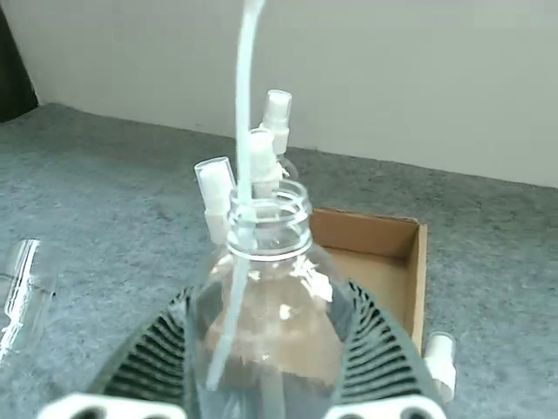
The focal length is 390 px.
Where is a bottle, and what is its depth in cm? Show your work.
Position in the image: (283, 361)
Endpoints: (192, 299), (350, 299)
Apparent size = 350 - 192 = 158 px
Physical size: about 4.3 cm
Distance from the camera = focal length * physical size / apparent size = 390 * 4.3 / 158 = 10.6 cm
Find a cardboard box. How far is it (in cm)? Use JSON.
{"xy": [378, 250], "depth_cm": 34.5}
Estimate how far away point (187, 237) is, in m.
0.38
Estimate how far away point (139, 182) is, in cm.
47.1
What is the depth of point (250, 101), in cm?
51.8
